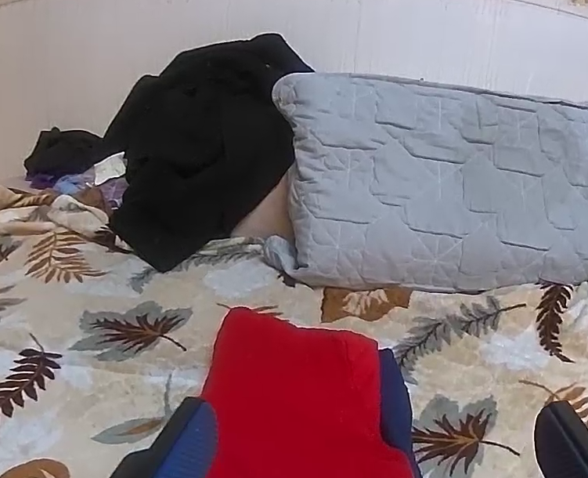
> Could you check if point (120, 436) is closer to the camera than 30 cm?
no
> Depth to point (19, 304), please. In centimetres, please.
approximately 59.3 cm
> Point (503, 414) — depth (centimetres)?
approximately 45.2 cm
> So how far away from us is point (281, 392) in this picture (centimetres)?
approximately 42.2 cm
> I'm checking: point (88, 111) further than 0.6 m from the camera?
yes
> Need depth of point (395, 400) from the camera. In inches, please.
approximately 16.7 in
